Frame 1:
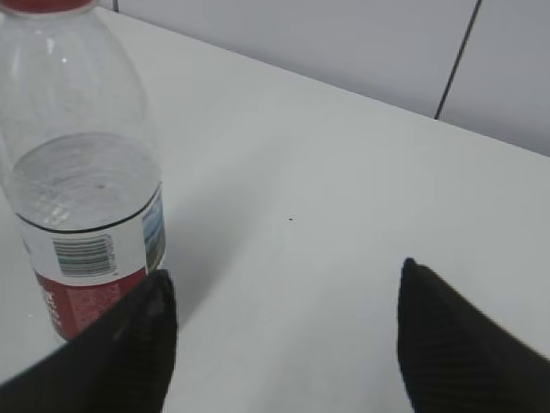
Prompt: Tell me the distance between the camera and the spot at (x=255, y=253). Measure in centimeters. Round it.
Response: 37 cm.

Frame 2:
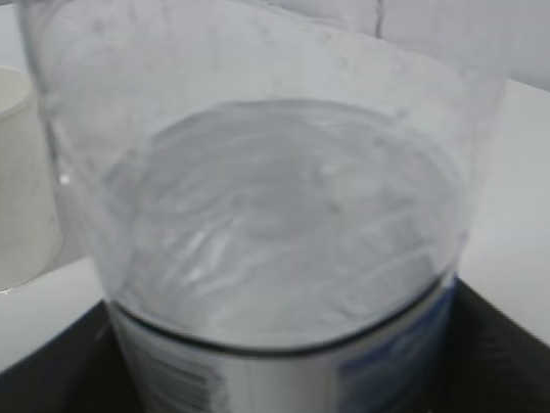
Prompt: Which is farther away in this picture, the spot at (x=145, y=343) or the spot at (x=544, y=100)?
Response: I'd go with the spot at (x=544, y=100).

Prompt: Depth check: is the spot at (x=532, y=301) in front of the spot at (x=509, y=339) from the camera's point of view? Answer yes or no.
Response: No.

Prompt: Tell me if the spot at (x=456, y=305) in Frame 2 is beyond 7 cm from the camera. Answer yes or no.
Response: Yes.

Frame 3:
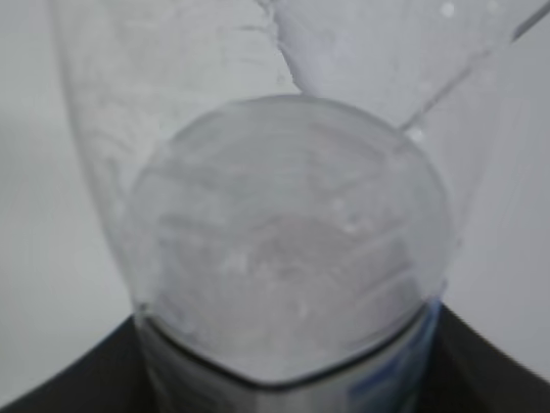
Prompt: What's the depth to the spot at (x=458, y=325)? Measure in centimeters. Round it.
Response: I'd estimate 9 cm.

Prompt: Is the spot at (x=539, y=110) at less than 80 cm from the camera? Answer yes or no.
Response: Yes.

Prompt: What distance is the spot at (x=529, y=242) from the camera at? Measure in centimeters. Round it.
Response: Somewhere near 32 cm.

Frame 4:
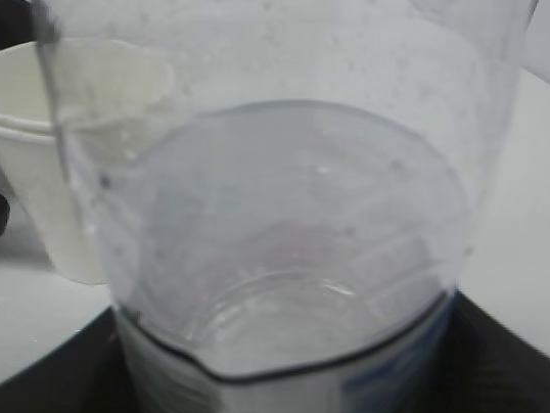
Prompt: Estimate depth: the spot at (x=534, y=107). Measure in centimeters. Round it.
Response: Depth: 39 cm.

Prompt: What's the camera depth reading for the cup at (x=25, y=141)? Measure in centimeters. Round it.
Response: Around 19 cm.

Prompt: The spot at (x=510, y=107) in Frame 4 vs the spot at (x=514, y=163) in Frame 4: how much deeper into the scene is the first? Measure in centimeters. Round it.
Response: Approximately 6 cm.

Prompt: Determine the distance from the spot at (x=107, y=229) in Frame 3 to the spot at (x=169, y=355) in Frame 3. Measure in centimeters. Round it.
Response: Looks like 20 cm.

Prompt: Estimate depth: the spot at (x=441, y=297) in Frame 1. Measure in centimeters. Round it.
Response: About 10 cm.

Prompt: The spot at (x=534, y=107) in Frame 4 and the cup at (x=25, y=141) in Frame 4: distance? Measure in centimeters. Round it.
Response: approx 36 cm

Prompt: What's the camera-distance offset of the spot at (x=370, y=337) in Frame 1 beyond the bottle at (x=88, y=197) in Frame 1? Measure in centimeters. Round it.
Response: It's 13 cm farther away.

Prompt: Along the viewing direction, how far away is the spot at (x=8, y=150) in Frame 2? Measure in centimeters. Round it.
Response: Somewhere near 22 cm.

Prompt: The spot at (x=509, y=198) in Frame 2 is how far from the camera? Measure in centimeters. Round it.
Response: The depth is 28 cm.

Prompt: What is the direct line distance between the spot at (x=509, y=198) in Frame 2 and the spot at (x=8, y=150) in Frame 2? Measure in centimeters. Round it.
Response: That's roughly 26 cm.

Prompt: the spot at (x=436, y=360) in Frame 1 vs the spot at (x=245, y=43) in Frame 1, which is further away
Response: The spot at (x=245, y=43) in Frame 1 is further.

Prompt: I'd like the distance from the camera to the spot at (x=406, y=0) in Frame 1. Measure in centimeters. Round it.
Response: Roughly 47 cm from the viewpoint.

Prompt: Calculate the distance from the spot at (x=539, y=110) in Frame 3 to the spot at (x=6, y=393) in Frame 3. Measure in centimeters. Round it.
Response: It comes to 33 cm.

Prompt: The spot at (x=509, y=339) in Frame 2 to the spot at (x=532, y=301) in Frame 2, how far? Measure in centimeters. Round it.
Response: 16 cm

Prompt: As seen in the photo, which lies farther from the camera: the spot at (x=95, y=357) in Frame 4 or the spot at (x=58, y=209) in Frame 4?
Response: Probably the spot at (x=58, y=209) in Frame 4.

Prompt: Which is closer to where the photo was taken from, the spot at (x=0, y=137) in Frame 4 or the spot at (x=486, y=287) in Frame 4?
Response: It's the spot at (x=0, y=137) in Frame 4.

